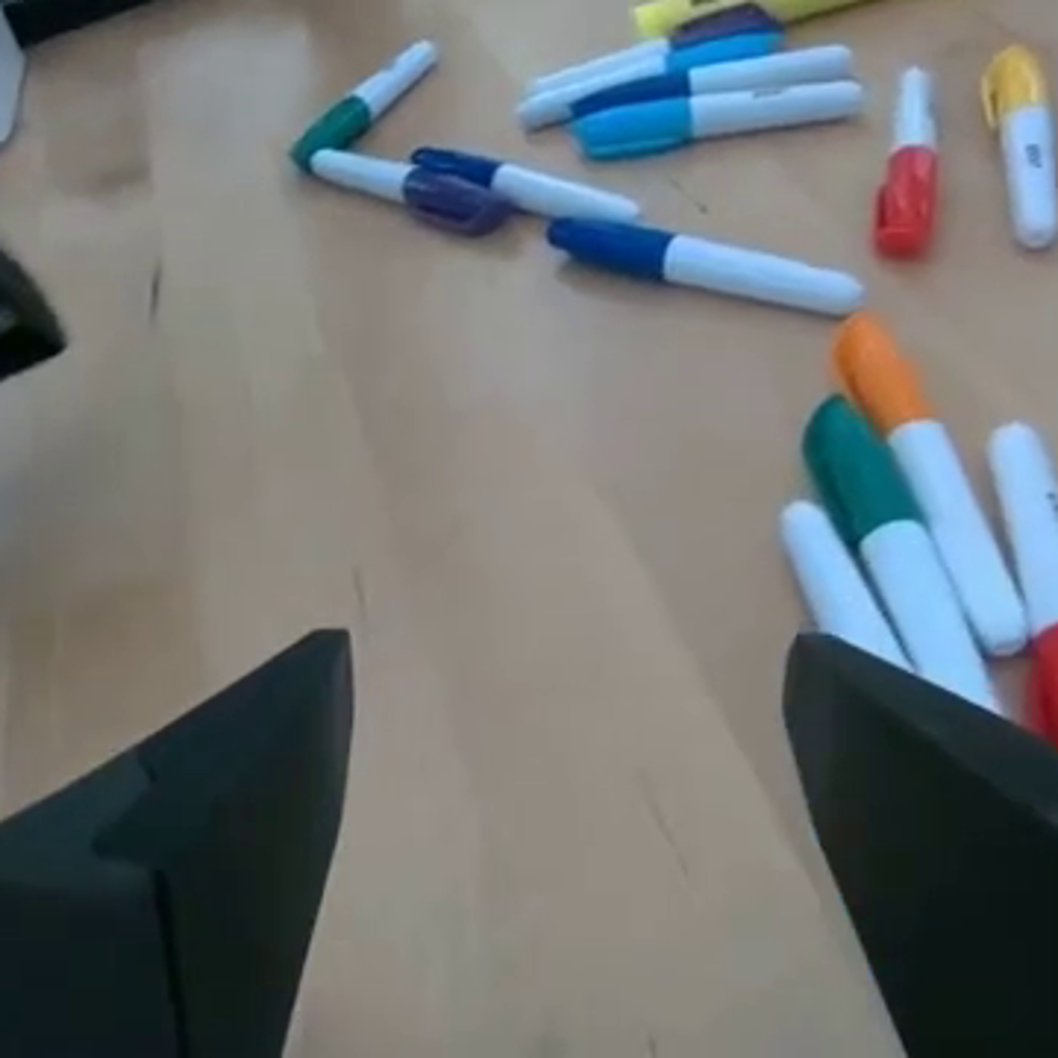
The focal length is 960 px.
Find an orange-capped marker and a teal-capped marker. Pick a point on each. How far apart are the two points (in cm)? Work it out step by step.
Orange-capped marker: pixel (880, 383), depth ≈ 20.4 cm
Teal-capped marker: pixel (853, 468), depth ≈ 19.1 cm
Offset across the image ≈ 2.2 cm
Depth offset = 20.4 − 19.1 = 1.3 cm
Straight-line distance = √(offset across the image² + depth offset²) = √(2.2² + 1.3²) = 2.6 cm
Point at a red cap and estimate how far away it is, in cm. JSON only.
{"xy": [906, 201], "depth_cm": 24.5}
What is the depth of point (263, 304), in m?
0.296
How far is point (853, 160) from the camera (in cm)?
27.6
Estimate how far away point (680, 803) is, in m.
0.166
